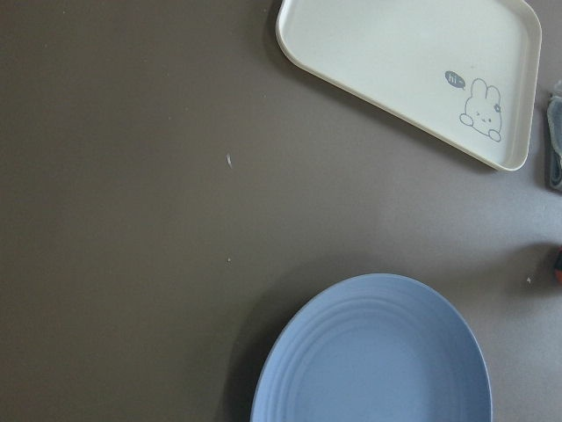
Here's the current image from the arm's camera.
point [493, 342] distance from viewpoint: 16in.
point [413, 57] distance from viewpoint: 16in.
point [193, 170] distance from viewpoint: 13in.
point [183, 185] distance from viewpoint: 12in.
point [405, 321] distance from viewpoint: 14in.
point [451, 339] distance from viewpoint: 14in.
